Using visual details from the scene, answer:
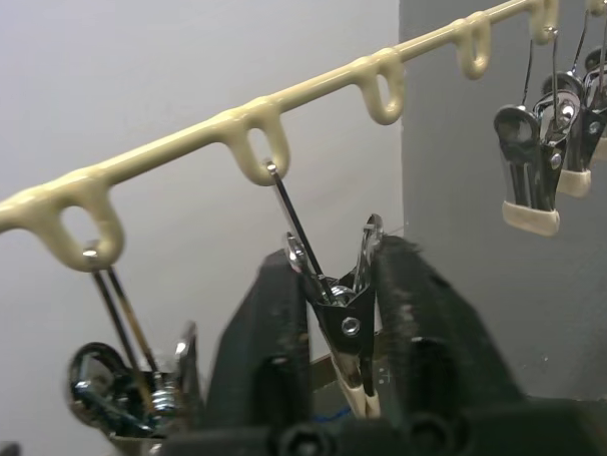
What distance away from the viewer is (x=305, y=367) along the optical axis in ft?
0.225

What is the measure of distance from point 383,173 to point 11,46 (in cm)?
74.6

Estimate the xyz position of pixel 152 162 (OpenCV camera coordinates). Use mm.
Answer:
(-36, -16, 96)

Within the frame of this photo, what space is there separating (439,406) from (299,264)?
0.046 m

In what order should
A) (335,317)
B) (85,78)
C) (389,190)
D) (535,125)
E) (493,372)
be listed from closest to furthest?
(493,372) → (335,317) → (535,125) → (85,78) → (389,190)

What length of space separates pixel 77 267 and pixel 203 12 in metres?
0.700

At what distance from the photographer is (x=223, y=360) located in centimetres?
6.9

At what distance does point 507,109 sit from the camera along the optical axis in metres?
0.152

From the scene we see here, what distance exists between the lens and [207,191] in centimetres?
78.0

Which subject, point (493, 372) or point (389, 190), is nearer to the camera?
point (493, 372)

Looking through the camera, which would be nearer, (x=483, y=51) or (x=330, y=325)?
(x=330, y=325)

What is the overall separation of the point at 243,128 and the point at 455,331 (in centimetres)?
7.8

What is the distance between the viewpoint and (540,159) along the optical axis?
15.5 cm

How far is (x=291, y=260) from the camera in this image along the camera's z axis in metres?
0.100

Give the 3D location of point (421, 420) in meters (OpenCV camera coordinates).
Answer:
(0.015, 0.025, 0.051)

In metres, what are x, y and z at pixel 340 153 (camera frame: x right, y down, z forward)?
(0.083, -0.168, 0.888)

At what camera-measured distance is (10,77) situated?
59.1cm

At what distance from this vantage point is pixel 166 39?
0.667m

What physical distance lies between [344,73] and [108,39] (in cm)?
65.2

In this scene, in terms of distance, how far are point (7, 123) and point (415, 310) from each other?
737 mm

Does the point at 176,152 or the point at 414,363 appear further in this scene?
the point at 176,152

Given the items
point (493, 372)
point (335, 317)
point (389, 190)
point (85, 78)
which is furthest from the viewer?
point (389, 190)

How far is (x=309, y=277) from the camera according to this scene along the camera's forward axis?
0.311ft
